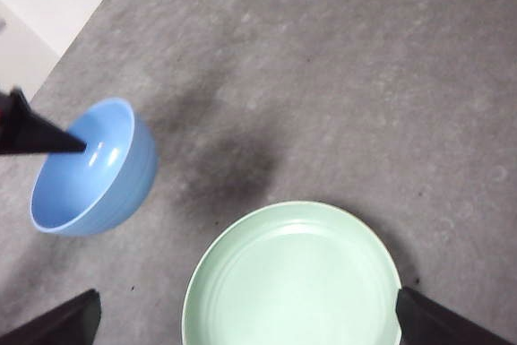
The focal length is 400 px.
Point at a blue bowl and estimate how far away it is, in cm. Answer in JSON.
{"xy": [89, 191], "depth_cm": 41.1}
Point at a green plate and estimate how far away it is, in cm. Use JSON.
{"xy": [291, 330], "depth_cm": 35.7}
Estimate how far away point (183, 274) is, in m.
0.441
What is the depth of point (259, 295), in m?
0.384
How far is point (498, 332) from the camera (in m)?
0.294
